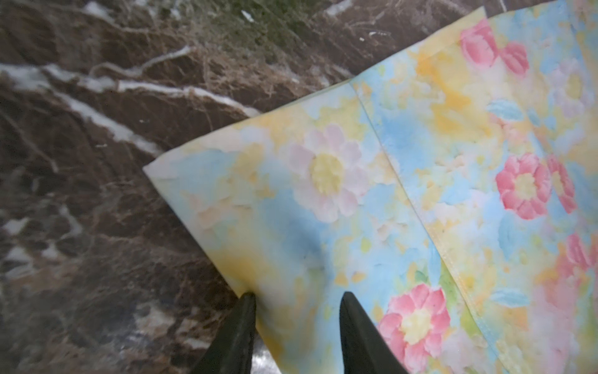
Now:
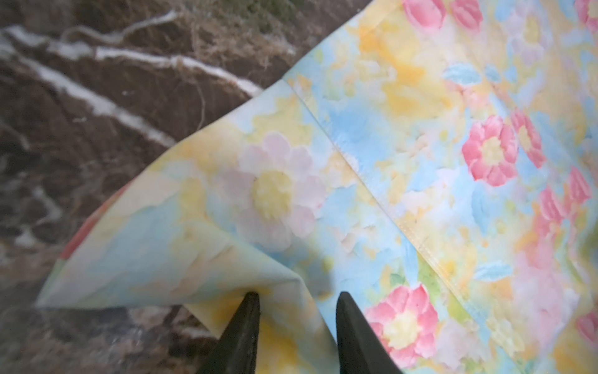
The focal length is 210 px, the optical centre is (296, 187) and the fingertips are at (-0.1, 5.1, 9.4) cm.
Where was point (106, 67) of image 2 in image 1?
[126, 98]
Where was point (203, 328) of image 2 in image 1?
[204, 339]
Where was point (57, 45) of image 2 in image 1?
[85, 80]
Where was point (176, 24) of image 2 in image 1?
[189, 57]
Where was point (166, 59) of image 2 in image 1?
[179, 90]
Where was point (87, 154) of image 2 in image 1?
[107, 177]
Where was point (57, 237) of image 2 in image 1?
[77, 250]
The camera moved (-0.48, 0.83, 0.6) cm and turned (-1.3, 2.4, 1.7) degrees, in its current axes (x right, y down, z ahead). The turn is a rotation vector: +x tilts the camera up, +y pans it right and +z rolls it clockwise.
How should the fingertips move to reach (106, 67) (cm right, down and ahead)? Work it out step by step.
Match in image 1: (126, 98)
Lens distortion: small
Without the rotation = (126, 98) rotated by (1.3, -2.4, -1.7) degrees = (106, 94)
Disparity in y = 94 − 67 = 27 px
Pixels from centre = 94 − 187 = -93 px
Depth = (focal length × move down − pixels from centre × move ahead) / disparity = (210 × 0.83 − (-93) × 0.6) / 27 = (174.3 − (-55.8)) / 27 = 230.1 / 27 = 8.5 cm
Right of the camera ≈ -7.8 cm
Down from the camera ≈ -4.6 cm
From the fingertips = (right, down, depth) − fingertips = (-7.8, -4.6, 8.5) − (-0.1, 5.1, 9.4) = (-7.7, -9.7, -0.9) cm
Between the fingers? no
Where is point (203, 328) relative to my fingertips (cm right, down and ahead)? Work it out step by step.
Match in image 1: (204, 339)
Lens distortion: small
Without the rotation = (204, 339) rotated by (1.3, -2.4, -1.7) degrees = (199, 337)
Disparity in y = 337 − 328 = 9 px, too small to triangulate
Depth ≈ 9.3 cm
Right of the camera ≈ -4.1 cm
Down from the camera ≈ 5.8 cm
From the fingertips = (right, down, depth) − fingertips = (-4.1, 5.8, 9.3) − (-0.1, 5.1, 9.4) = (-4.0, 0.7, -0.1) cm
Between the fingers? maybe
